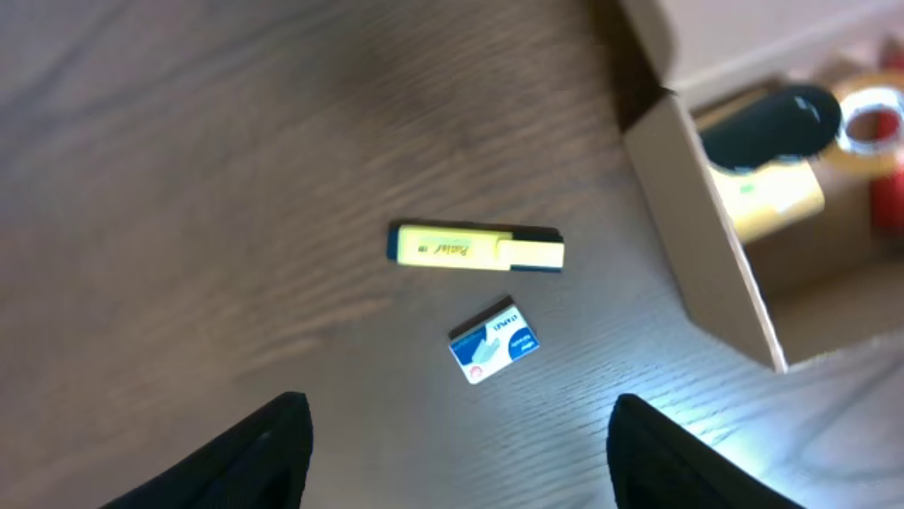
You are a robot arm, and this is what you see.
**Question:** Suppose the lens faces south horizontally: is the yellow tape roll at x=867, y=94 more to the east or west of the image centre?
**Answer:** west

**Question:** Suppose the photo fades out column by column, beginning on the left. Is the yellow tape roll gone before the middle of the picture?
**Answer:** no

